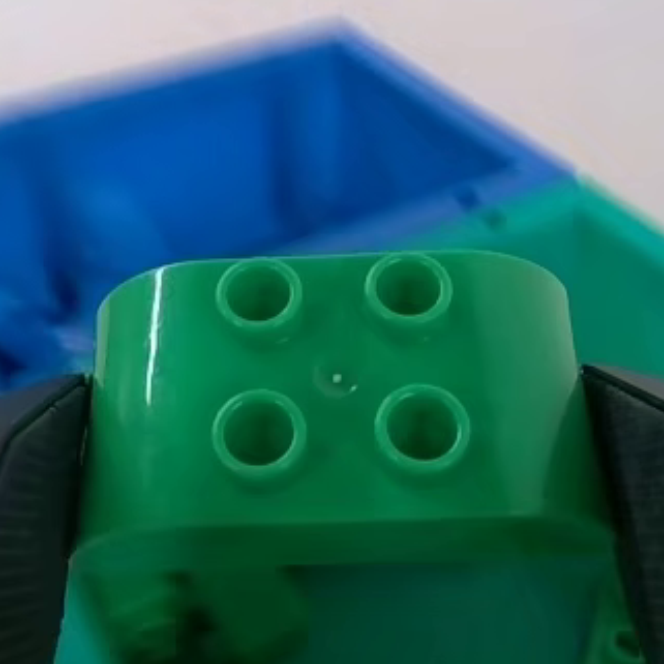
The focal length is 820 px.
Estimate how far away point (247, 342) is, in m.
0.089
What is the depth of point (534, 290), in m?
0.094
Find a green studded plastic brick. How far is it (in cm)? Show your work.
Position in the image: (365, 406)
Edge pixels: (94, 420), (582, 400)
Span in the image = sqrt((582 - 94)^2 + (420 - 400)^2) = 488 px
Actual span: about 5.5 cm
Depth = focal length * actual span / span in the image = 820 * 5.5 / 488 = 9.2 cm
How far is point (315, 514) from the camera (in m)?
0.080
